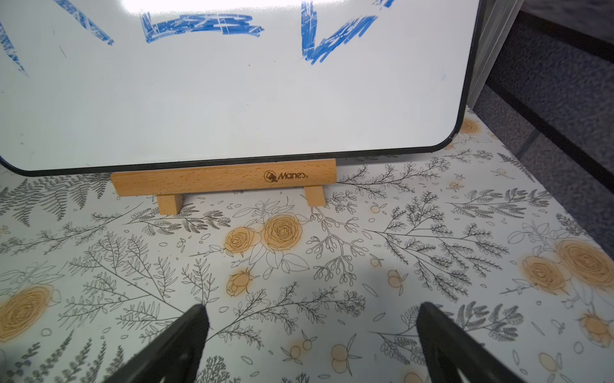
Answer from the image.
Q: Would it be wrong to say the part of the flowery cloth near (444, 228) is in the left half of the picture?
A: Yes
Q: Which border of the frame, right or left, lies nearest the flowery cloth near (444, 228)?
A: Right
Q: Suppose the pale wooden block near (169, 201) were carried across to the other side of the gripper. Would the gripper then be to the left of it, as the camera sees it?
A: Yes
